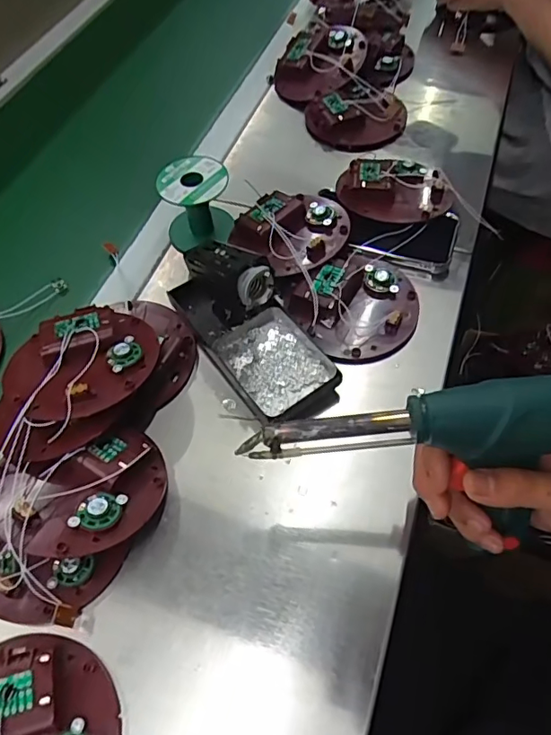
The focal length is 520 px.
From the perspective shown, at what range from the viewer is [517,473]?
0.291 metres

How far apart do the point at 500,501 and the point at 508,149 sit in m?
0.676

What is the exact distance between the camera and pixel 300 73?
66.4 centimetres

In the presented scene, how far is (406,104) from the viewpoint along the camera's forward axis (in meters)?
0.647

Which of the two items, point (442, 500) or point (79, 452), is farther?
point (79, 452)

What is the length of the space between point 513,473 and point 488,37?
73.3 centimetres

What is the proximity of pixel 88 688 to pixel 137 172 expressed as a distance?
5.907 feet

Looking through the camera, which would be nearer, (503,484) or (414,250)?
(503,484)

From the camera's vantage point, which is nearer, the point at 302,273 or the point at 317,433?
the point at 317,433

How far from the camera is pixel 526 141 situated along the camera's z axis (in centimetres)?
76.6

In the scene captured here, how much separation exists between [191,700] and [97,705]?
59 mm

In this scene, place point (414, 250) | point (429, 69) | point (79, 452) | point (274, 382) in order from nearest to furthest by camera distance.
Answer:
point (79, 452) → point (274, 382) → point (414, 250) → point (429, 69)

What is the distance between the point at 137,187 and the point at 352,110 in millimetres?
1400

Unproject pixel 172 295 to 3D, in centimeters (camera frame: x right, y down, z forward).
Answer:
(-9.6, -6.7, 48.2)

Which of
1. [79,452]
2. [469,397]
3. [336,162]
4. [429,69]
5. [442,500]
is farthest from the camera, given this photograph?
[429,69]

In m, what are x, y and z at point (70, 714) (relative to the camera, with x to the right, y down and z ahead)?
(-0.125, 0.211, 0.316)

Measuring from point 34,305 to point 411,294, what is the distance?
0.361 metres

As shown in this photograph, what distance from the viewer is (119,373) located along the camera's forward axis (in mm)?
401

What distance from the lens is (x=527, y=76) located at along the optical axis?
29.71 inches

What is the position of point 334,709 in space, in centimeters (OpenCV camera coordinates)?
(3.7, 21.8, 33.0)

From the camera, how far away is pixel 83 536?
1.145 ft

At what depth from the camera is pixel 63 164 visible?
1.303 metres

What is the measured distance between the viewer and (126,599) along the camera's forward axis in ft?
1.195
